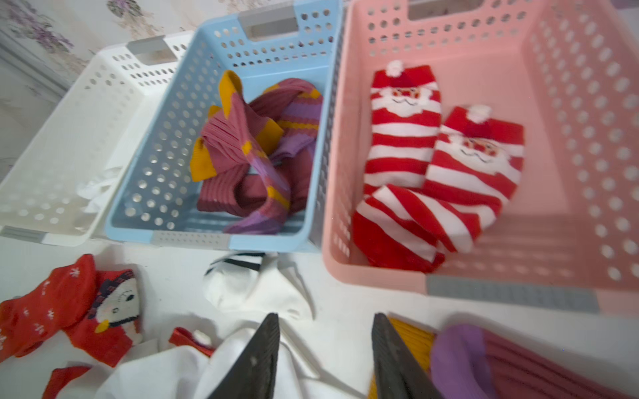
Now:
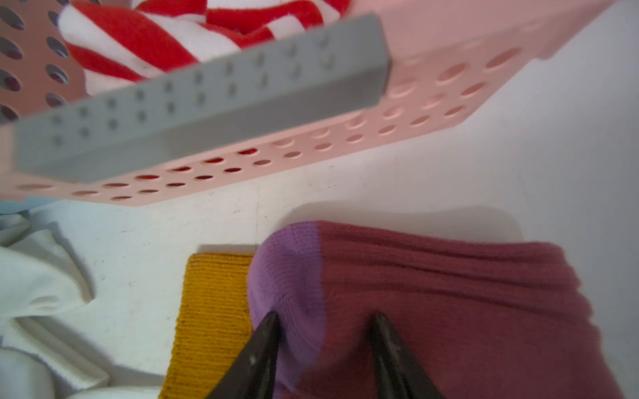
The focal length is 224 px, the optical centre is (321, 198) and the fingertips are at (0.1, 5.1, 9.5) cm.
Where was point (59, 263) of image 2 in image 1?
[300, 291]
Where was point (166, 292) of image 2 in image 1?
[360, 333]
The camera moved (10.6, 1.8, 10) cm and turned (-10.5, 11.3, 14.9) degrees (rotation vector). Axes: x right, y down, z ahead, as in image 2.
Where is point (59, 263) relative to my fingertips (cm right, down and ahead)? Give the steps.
Match in image 1: (300, 291)
Lens distortion: small
With the camera's turn undone = (300, 291) rotated by (10.5, -11.3, -14.9) degrees = (276, 256)
Parallax in x = 276 − 59 = 217 px
Pixels from centre = 276 − 321 = -45 px
Depth = (focal length × move right − pixels from centre × move ahead) / parallax = (224 × 10.6 − (-45) × 10) / 217 = (2374.4 − (-450)) / 217 = 2824.4 / 217 = 13.0 cm
Right of the camera ≈ -15.2 cm
Down from the camera ≈ 3.6 cm
From the fingertips = (right, down, depth) − fingertips = (-15.2, 3.6, 13.0) − (0.1, 5.1, 9.5) = (-15.3, -1.5, 3.5) cm
Between the fingers? no
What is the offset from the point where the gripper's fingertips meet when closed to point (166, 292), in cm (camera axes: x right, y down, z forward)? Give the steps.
Match in image 1: (360, 333)
Lens distortion: small
With the camera's turn undone = (360, 333) rotated by (10.5, -11.3, -14.9) degrees = (339, 273)
Parallax in x = 339 − 166 = 173 px
Pixels from centre = 339 − 321 = 18 px
Depth = (focal length × move right − pixels from centre × move ahead) / parallax = (224 × 10.6 − 18 × 10) / 173 = (2374.4 − 180) / 173 = 2194.4 / 173 = 12.7 cm
Right of the camera ≈ -8.8 cm
Down from the camera ≈ 5.0 cm
From the fingertips = (right, down, depth) − fingertips = (-8.8, 5.0, 12.7) − (0.1, 5.1, 9.5) = (-8.9, -0.1, 3.2) cm
Between the fingers? no
